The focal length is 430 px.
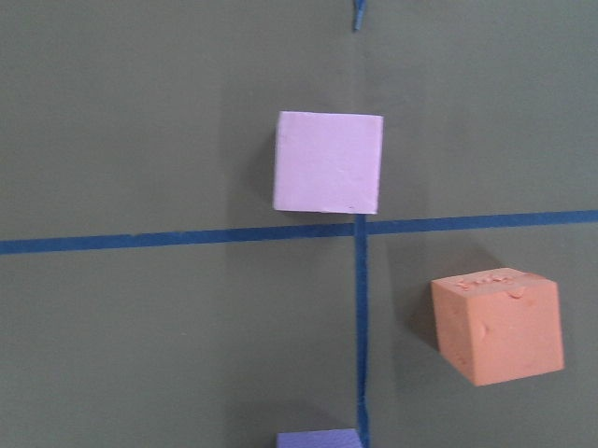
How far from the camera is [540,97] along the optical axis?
1.090 feet

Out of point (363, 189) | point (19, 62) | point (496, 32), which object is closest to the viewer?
point (363, 189)

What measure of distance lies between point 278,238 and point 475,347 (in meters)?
0.151

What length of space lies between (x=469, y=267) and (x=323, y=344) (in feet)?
0.418

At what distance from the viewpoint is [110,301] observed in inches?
12.38

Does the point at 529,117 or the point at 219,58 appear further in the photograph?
the point at 529,117

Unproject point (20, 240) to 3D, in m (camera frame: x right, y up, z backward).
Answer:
(-0.197, -0.010, -0.306)

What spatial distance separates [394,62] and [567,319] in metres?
0.245

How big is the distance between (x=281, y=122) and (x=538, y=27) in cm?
22.3

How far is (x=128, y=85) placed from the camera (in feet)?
1.002

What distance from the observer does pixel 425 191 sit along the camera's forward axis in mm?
329

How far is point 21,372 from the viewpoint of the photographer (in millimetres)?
313

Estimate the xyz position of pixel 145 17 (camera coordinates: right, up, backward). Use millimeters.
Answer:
(-108, 147, -304)

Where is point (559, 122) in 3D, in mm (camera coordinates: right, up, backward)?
(200, 80, -335)

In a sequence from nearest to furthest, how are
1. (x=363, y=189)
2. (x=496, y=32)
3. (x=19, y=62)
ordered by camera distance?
(x=363, y=189)
(x=19, y=62)
(x=496, y=32)

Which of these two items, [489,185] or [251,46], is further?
[489,185]

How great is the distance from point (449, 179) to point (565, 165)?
9.4 centimetres

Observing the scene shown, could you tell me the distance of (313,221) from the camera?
323mm

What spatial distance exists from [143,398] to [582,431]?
35.2cm

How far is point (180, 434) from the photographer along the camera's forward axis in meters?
0.326

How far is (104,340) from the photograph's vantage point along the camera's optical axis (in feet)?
1.037

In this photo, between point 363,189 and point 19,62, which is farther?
point 19,62

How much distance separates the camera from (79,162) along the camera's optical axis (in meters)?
0.306
